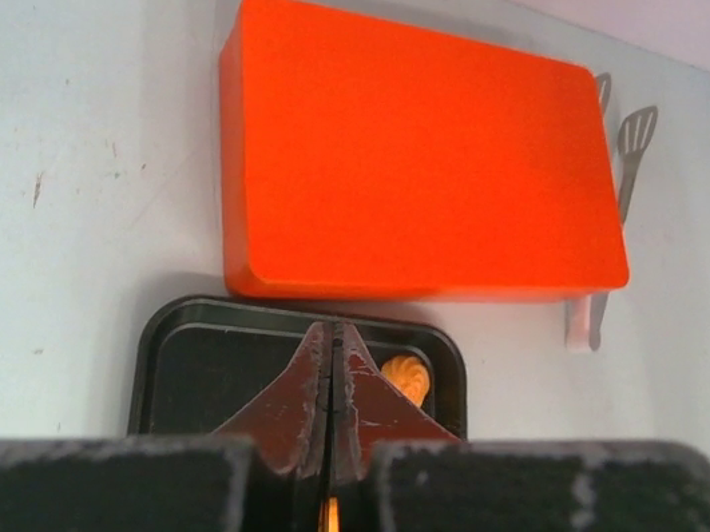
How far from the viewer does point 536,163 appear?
0.46 meters

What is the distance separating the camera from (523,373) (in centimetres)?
49.6

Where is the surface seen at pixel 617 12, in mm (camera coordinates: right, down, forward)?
(283, -274, 626)

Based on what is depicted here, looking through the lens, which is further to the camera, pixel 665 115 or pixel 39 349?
pixel 665 115

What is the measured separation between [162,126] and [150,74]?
0.131 ft

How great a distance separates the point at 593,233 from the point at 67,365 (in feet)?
1.29

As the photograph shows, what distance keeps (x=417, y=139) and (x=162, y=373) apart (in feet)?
0.77

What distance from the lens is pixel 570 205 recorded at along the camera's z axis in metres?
0.46

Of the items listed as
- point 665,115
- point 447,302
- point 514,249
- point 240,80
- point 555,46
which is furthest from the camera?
point 665,115

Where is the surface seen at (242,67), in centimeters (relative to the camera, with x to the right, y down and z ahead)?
(-7.2, -12.6, 36.4)

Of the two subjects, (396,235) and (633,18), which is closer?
(396,235)

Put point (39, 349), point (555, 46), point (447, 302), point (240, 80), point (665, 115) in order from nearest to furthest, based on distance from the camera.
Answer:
point (39, 349)
point (240, 80)
point (447, 302)
point (555, 46)
point (665, 115)

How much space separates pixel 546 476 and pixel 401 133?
0.39 metres

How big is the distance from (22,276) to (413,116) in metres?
0.28

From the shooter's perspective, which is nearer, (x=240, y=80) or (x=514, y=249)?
(x=240, y=80)

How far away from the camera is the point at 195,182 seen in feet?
1.30

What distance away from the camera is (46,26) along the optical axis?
375 millimetres

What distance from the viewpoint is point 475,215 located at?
1.364ft

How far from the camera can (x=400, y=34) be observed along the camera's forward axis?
1.392 feet

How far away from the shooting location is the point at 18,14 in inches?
14.52

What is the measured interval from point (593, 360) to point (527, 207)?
18.8cm

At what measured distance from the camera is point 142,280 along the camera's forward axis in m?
0.37

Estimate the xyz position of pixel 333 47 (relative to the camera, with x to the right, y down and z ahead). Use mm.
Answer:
(-15, -151, 396)
